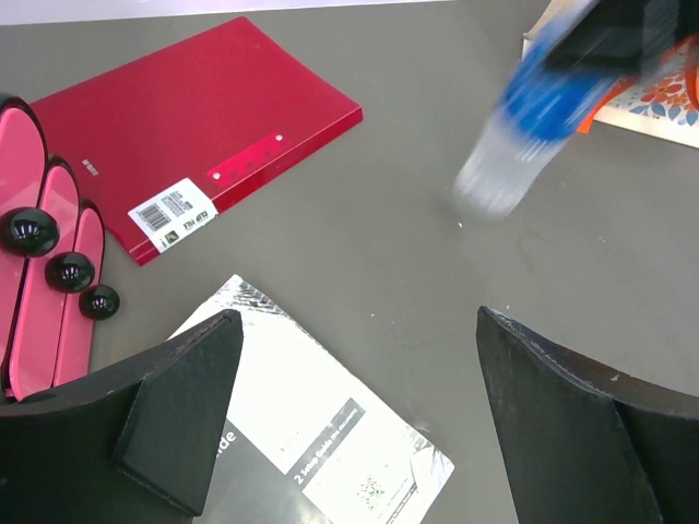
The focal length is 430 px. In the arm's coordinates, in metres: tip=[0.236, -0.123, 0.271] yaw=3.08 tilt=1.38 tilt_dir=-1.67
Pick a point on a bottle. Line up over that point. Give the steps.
Bottle: pixel (542, 108)
Going straight down, the gripper lands at: (313, 422)
Offset right in the image: about 0.134 m
Offset up in the image: about 0.176 m
Image right, in the arm's axes = (cos(yaw), sin(yaw)) = (cos(3.08), sin(3.08)) = (-0.998, 0.062)
Image up, in the arm's axes = (-sin(yaw), cos(yaw)) = (-0.062, -0.998)
Move = offset right * image right + offset up * image up = 0.134 * (-0.998, 0.062) + 0.176 * (-0.062, -0.998) = (-0.145, -0.167) m
Goal = tip + move = (0.236, -0.123) + (-0.145, -0.167) = (0.091, -0.290) m
Distance to move = sqrt((-0.145)^2 + (-0.167)^2) = 0.221 m
Lined up already (within 0.02 m)? 0.221 >= 0.02, so no
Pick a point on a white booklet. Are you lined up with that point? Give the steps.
White booklet: pixel (314, 450)
Going straight down, the gripper lands at: (313, 422)
Offset right in the image: about 0.002 m
Offset up in the image: about -0.022 m
Image right, in the arm's axes = (cos(yaw), sin(yaw)) = (cos(3.08), sin(3.08)) = (-0.998, 0.062)
Image up, in the arm's axes = (-sin(yaw), cos(yaw)) = (-0.062, -0.998)
Move = offset right * image right + offset up * image up = 0.002 * (-0.998, 0.062) + (-0.022) * (-0.062, -0.998) = (-0.001, 0.022) m
Goal = tip + move = (0.236, -0.123) + (-0.001, 0.022) = (0.235, -0.101) m
Distance to move = sqrt((-0.001)^2 + 0.022^2) = 0.022 m
Lined up (within 0.02 m)? 0.022 >= 0.02, so no
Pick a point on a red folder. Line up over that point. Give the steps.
Red folder: pixel (176, 133)
Going straight down, the gripper lands at: (313, 422)
Offset right in the image: about -0.168 m
Offset up in the image: about 0.301 m
Image right, in the arm's axes = (cos(yaw), sin(yaw)) = (cos(3.08), sin(3.08)) = (-0.998, 0.062)
Image up, in the arm's axes = (-sin(yaw), cos(yaw)) = (-0.062, -0.998)
Move = offset right * image right + offset up * image up = -0.168 * (-0.998, 0.062) + 0.301 * (-0.062, -0.998) = (0.149, -0.311) m
Goal = tip + move = (0.236, -0.123) + (0.149, -0.311) = (0.385, -0.434) m
Distance to move = sqrt(0.149^2 + (-0.311)^2) = 0.345 m
Lined up already (within 0.02 m)? 0.345 >= 0.02, so no
